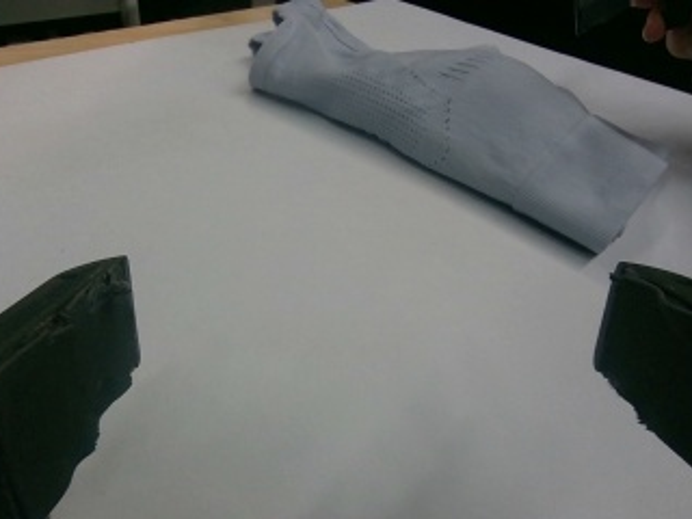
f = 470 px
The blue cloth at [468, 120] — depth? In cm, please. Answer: around 28.4 cm
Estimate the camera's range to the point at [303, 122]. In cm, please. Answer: around 33.5 cm
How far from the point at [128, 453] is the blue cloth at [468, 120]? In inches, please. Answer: around 9.7 in
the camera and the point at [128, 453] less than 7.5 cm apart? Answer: no
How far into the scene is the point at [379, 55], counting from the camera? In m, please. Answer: around 0.324 m
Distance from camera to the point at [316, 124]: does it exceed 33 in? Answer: no
